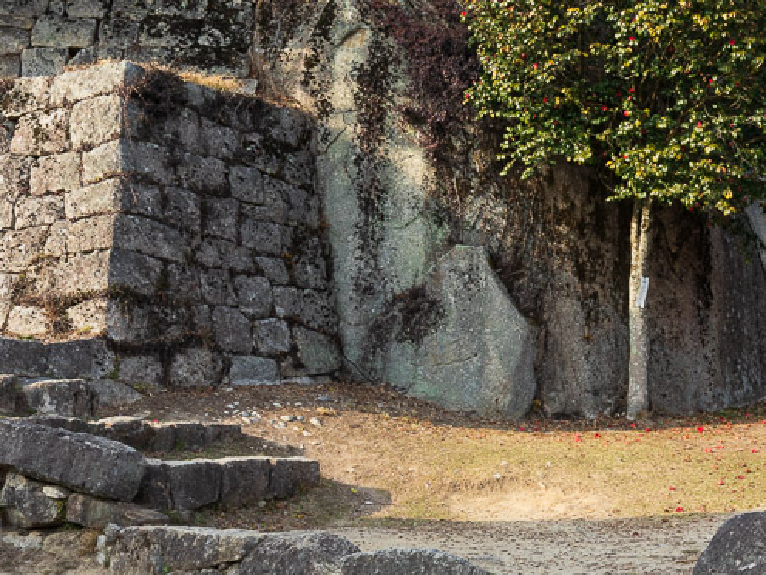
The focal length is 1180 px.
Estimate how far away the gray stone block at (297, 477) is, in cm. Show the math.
Endpoints: (269, 477), (319, 477)
Actual span ~ 34.0 cm
Apparent span = 319 - 269 = 50 px
Distance = focal length * actual span / apparent span = 1180 * 34.0 / 50 = 802.4 cm
